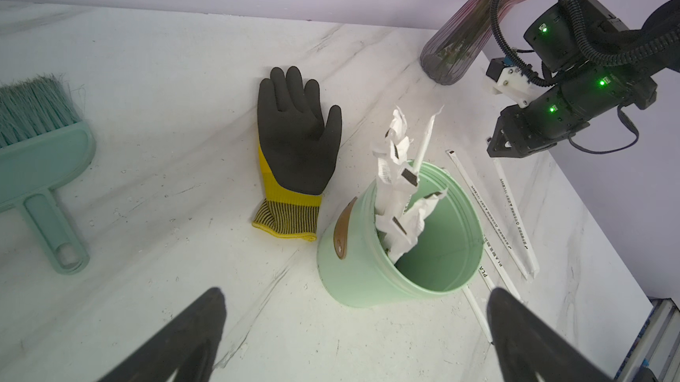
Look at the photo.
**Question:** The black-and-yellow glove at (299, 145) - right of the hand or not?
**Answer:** no

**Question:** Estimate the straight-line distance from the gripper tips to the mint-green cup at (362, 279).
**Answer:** approximately 14 cm

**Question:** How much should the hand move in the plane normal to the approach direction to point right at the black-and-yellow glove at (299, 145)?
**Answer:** left 8 cm and down 7 cm

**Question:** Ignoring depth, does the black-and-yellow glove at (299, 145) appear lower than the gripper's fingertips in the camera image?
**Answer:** no

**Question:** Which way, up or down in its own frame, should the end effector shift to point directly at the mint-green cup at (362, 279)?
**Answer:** down

